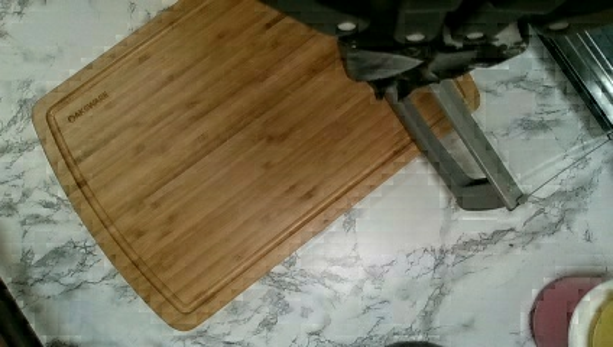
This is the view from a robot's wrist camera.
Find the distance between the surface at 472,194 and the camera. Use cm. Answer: Roughly 43.1 centimetres from the viewpoint.
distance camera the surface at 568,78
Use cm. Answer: 49.3 centimetres, roughly.
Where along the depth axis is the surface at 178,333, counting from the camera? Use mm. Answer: About 460 millimetres from the camera.
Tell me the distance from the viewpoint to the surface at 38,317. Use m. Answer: 0.456 metres from the camera.
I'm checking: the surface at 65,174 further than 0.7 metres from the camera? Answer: No.
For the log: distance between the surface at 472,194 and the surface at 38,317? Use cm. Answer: They're about 45.3 centimetres apart.
